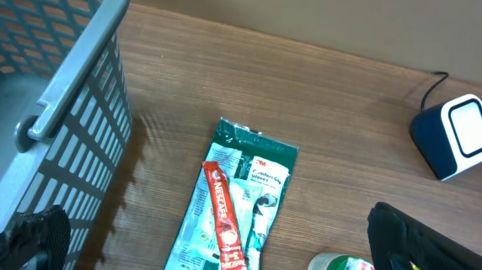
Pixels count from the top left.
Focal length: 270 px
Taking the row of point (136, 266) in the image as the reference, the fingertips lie above it.
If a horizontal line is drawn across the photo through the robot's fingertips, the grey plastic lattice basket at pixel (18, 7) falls above it.
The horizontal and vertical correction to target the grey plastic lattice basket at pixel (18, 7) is 24.8 cm left and 5.4 cm up.
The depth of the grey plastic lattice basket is 32.3 cm.
